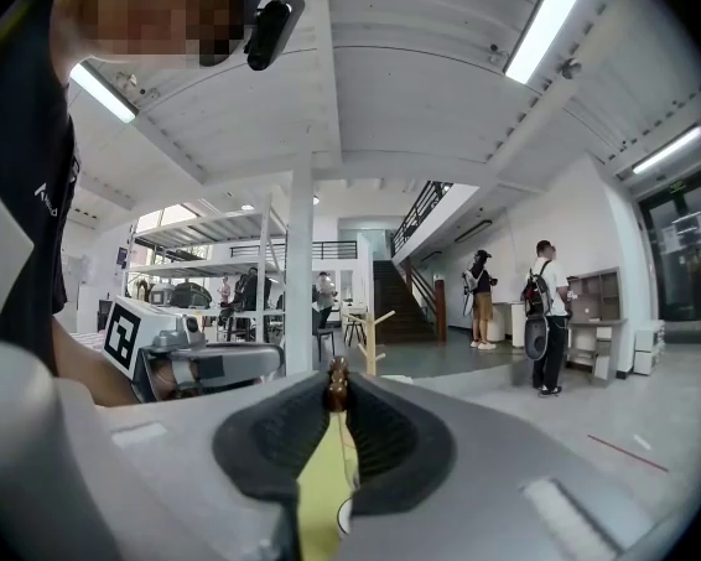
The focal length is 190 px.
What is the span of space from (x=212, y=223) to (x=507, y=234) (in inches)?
196.49

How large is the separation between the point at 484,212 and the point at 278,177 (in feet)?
13.566

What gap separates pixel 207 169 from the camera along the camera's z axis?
204.3cm

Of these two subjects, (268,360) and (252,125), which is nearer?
(268,360)

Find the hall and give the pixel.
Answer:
[546, 311]

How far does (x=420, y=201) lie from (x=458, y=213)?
2.330 m

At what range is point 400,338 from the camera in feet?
13.400

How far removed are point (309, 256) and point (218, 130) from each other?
1.865 m

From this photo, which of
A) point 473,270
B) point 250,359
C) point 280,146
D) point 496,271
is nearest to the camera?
point 250,359

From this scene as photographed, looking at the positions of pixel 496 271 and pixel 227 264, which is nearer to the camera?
pixel 227 264

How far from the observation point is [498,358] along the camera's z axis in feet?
7.295

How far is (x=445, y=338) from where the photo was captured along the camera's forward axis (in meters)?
3.803

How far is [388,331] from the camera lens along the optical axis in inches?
166.52

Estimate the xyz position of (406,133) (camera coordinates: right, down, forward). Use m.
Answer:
(0.677, -1.716, 1.812)

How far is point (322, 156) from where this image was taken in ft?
6.978

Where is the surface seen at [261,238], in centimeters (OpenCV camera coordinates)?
(-72.7, -34.8, 142.3)

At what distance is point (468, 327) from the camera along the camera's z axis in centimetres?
452.7

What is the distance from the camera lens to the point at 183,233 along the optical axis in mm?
1708
